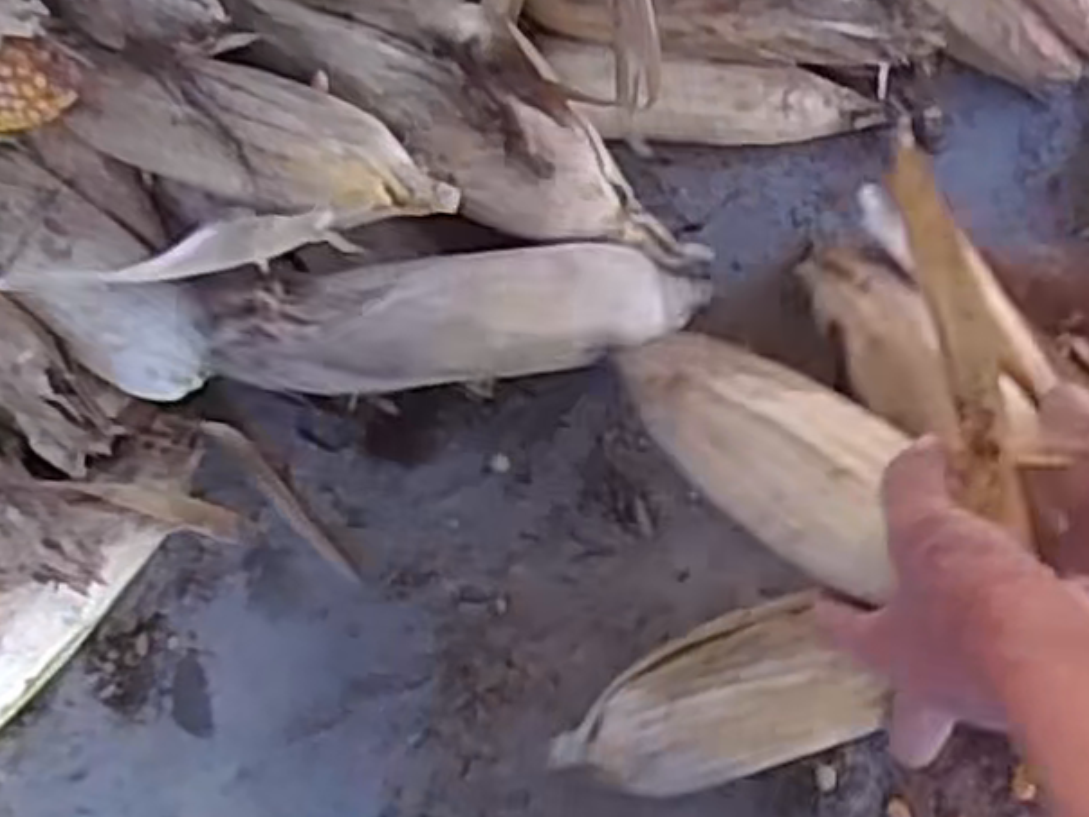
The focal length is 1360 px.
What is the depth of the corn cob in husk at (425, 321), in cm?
66.0
